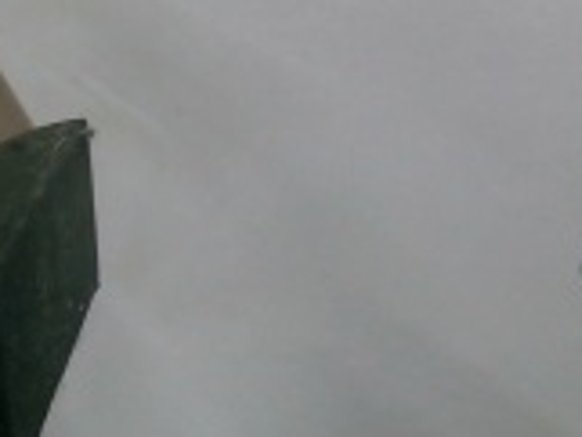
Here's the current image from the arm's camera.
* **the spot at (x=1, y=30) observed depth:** 25 cm
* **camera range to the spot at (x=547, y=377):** 16 cm
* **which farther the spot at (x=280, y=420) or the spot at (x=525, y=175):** the spot at (x=525, y=175)
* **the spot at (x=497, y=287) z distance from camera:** 18 cm
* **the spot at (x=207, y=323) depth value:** 18 cm
